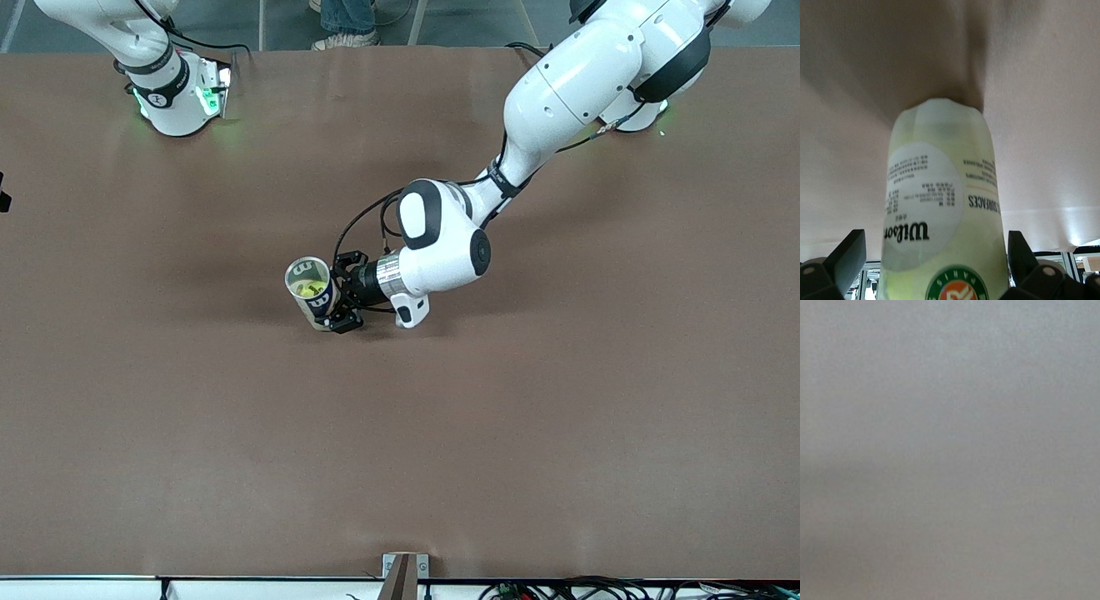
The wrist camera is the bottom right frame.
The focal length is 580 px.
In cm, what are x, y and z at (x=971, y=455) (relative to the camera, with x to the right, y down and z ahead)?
(2.1, 0.6, 62.4)

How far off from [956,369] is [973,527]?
0.170 meters

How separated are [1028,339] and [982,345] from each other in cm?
4.8

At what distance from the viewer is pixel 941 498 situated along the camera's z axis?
627 mm

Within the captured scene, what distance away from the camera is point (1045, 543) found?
2.113ft

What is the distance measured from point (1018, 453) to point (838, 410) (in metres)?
0.195

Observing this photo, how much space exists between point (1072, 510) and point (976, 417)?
0.475ft

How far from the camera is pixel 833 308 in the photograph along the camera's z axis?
59.0cm

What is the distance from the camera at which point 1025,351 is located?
614 mm

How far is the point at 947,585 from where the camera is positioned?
2.103ft

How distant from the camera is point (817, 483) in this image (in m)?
0.613

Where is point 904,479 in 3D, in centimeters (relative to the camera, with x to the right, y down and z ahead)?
(-5.0, 3.2, 62.1)

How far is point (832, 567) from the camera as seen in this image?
626 mm

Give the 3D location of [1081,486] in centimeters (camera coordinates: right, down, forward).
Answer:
(13.8, 4.0, 63.9)

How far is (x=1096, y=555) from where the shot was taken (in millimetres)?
651

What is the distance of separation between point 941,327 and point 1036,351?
0.100 meters

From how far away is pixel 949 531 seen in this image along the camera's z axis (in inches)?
24.92

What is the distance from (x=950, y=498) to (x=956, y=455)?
0.048m
